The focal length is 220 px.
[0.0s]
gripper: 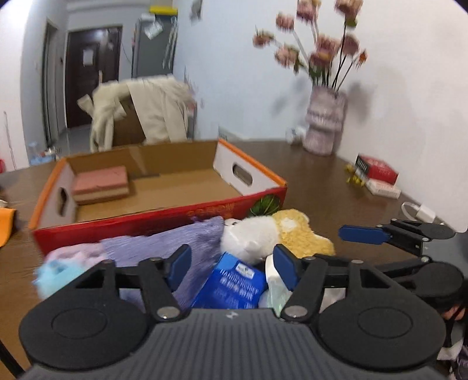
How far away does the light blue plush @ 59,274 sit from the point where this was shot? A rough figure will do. 117 millimeters.
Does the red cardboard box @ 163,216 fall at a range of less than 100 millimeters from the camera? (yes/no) No.
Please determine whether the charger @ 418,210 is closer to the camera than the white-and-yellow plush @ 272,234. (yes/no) No.
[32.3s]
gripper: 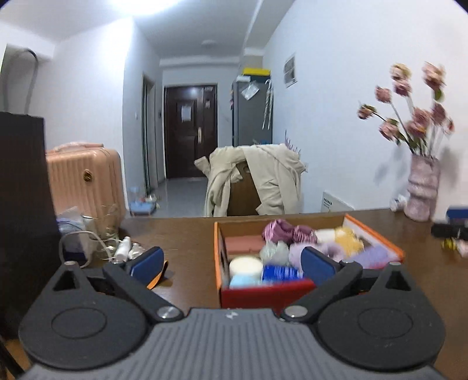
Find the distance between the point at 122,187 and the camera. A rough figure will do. 578 millimeters.
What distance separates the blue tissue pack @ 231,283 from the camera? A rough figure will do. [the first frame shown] 191 millimeters.
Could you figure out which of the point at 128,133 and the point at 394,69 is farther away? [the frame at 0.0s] The point at 128,133.
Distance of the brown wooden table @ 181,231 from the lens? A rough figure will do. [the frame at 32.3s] 589 millimeters.
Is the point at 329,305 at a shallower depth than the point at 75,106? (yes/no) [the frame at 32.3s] Yes.
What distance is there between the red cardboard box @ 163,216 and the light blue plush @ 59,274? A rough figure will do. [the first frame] 127 millimeters.
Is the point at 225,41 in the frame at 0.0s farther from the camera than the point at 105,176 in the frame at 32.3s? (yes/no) Yes.
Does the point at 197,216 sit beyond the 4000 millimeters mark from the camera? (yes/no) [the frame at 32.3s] No.
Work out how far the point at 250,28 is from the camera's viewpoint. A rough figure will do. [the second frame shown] 2432 millimeters.
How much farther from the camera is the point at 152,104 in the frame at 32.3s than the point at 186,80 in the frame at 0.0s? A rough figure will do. 1595 millimeters.
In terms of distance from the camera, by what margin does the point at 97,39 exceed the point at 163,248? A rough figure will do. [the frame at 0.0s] 2652 millimeters.
